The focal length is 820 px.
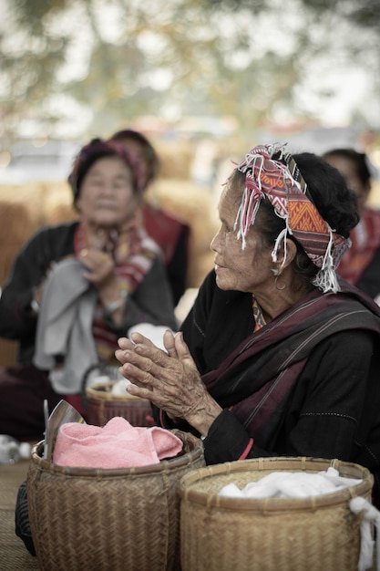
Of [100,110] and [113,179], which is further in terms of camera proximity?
[100,110]

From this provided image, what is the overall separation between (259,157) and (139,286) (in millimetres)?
1910

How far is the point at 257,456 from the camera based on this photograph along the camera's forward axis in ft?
7.00

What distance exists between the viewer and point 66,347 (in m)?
3.89

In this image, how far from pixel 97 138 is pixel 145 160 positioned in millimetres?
716

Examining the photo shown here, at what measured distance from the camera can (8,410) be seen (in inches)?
149

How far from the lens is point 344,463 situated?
6.13 ft

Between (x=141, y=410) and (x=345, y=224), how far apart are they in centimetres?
115

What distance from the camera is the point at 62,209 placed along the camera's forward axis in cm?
605

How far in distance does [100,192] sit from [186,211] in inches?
95.5

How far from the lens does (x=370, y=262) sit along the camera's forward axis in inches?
186

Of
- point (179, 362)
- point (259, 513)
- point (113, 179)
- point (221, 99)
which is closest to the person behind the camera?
point (259, 513)

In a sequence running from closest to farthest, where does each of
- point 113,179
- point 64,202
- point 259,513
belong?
point 259,513 < point 113,179 < point 64,202

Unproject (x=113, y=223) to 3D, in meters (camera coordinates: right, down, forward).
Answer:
(-0.38, -0.31, 4.08)

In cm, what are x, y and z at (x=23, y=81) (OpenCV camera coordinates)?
(-173, -211, 845)

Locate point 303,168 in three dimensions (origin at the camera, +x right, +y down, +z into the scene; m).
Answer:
(0.32, -0.33, 2.29)

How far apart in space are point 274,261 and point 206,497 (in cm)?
79

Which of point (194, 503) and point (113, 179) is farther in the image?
point (113, 179)

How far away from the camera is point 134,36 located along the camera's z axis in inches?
328

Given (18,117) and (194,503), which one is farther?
(18,117)

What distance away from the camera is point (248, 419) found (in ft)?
7.39

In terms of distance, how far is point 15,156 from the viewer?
31.5 ft

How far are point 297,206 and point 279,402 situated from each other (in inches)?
21.0
